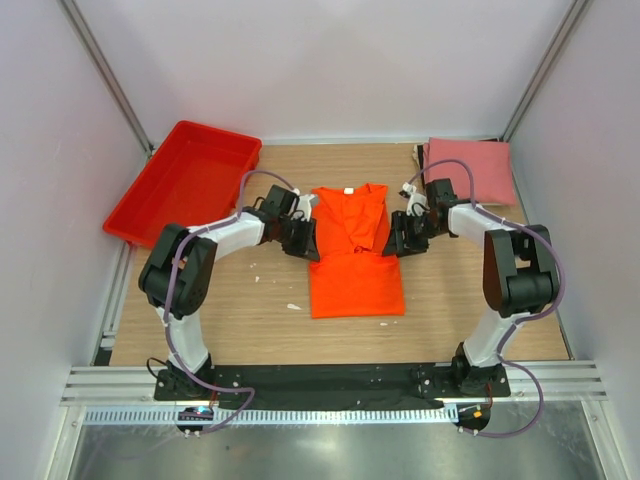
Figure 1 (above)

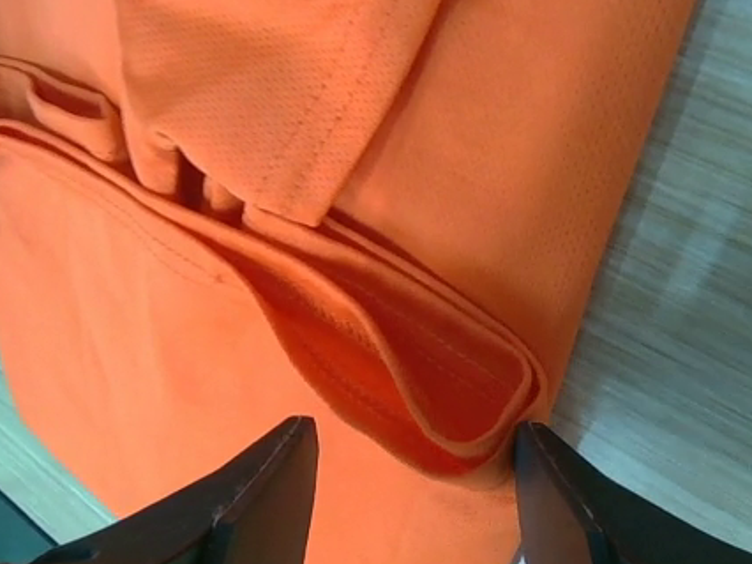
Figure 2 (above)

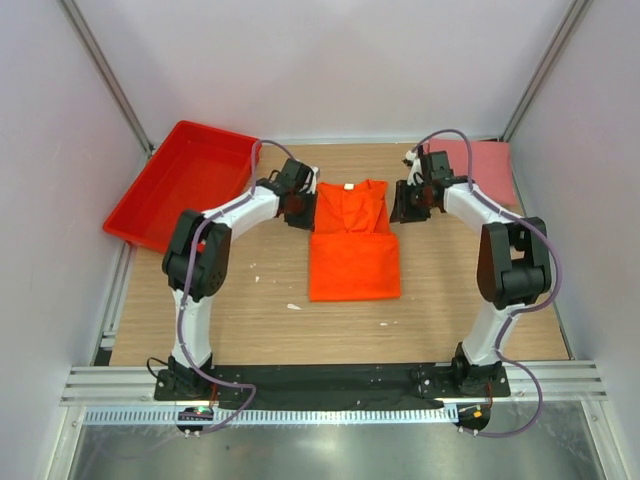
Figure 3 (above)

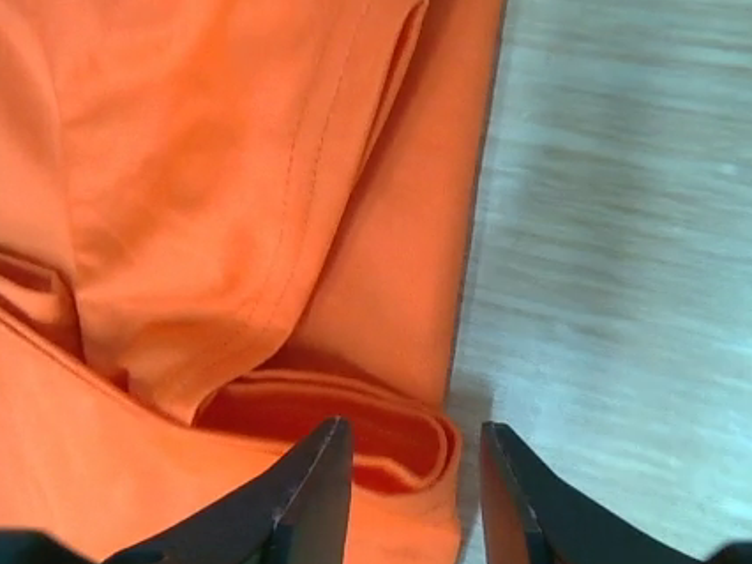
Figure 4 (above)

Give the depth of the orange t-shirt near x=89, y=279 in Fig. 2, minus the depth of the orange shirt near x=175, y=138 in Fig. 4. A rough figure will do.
33 mm
